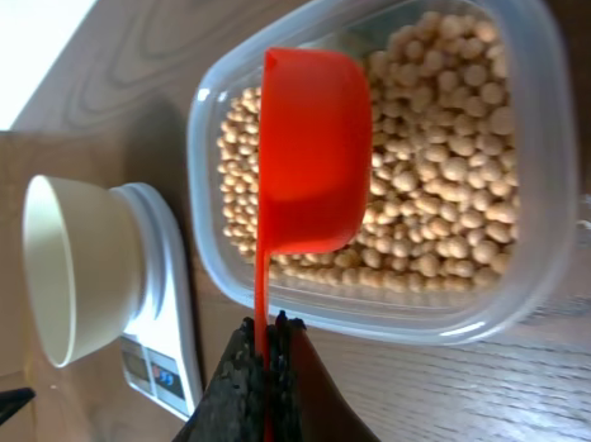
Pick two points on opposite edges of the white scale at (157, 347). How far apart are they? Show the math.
True span: about 21.7 cm
Edges: (138, 184), (166, 407)
Span in pixels = sqrt((166 - 138)^2 + (407 - 184)^2) = 225 px
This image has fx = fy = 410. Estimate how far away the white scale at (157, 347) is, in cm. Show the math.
Depth = focal length * true span / span in pixels = 410 * 21.7 / 225 = 39.5 cm
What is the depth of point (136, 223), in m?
0.353
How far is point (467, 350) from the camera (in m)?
0.184
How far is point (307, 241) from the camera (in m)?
0.101
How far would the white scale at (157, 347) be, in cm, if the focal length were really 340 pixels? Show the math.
Depth = focal length * true span / span in pixels = 340 * 21.7 / 225 = 32.8 cm
